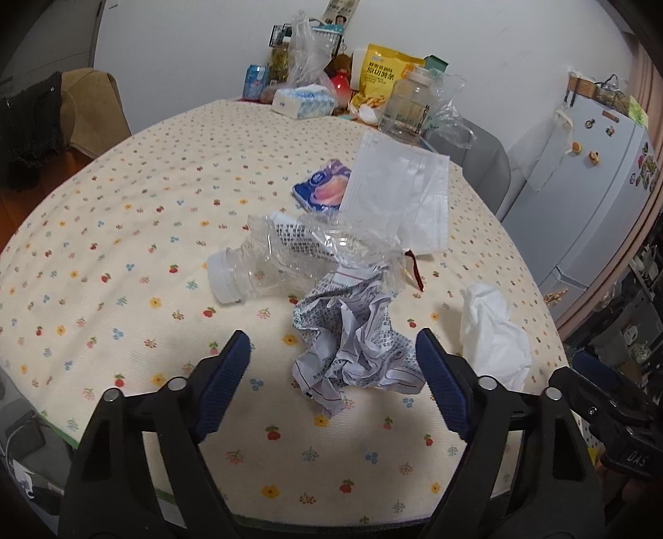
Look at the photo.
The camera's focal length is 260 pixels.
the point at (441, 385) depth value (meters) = 0.078
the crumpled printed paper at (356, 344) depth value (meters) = 0.101
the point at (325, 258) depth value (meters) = 0.112
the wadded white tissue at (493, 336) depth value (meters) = 0.148
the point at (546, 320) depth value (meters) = 0.238
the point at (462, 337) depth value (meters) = 0.164
